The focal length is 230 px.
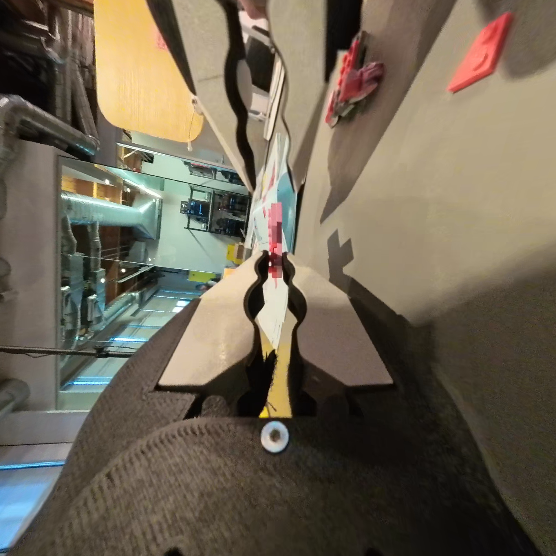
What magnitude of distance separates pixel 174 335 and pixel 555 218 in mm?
115

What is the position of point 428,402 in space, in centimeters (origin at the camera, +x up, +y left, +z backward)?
(-3.2, -3.9, -6.0)

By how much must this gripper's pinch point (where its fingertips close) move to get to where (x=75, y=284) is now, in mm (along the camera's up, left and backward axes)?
(-112, 2888, -3174)

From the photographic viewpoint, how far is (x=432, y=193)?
98 millimetres

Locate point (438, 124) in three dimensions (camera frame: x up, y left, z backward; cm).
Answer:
(6.5, -6.9, -9.9)

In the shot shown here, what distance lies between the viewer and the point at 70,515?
41 millimetres

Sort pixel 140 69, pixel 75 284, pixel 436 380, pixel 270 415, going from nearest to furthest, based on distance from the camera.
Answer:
pixel 436 380 < pixel 270 415 < pixel 140 69 < pixel 75 284

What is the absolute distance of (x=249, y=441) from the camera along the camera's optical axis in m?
0.049

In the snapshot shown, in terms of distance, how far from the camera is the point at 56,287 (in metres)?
2.571

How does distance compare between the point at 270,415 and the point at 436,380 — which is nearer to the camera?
the point at 436,380

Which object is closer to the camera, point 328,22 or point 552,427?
point 552,427

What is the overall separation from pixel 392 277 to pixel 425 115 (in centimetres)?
7.6

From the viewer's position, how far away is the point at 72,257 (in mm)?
3213

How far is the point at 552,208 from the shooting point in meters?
0.062

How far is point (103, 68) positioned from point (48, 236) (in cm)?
280.0

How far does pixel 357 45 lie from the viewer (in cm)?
16.3

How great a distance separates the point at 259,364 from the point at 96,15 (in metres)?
0.720

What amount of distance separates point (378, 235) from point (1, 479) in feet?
13.665

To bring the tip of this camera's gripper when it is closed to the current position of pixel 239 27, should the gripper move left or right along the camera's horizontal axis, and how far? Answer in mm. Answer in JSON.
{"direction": "left", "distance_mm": 20}

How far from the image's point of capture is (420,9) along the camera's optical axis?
0.391 feet

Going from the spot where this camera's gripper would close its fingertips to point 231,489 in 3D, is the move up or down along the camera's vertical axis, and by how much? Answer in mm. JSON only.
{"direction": "down", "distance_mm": 54}

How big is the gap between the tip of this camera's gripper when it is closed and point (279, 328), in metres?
0.144

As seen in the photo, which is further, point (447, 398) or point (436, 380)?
point (436, 380)

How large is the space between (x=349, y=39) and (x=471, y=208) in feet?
0.330

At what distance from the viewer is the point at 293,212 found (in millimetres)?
258

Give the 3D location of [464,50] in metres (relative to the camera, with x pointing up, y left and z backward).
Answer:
(0.090, -0.074, -0.093)

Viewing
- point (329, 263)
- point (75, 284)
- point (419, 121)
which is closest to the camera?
point (419, 121)
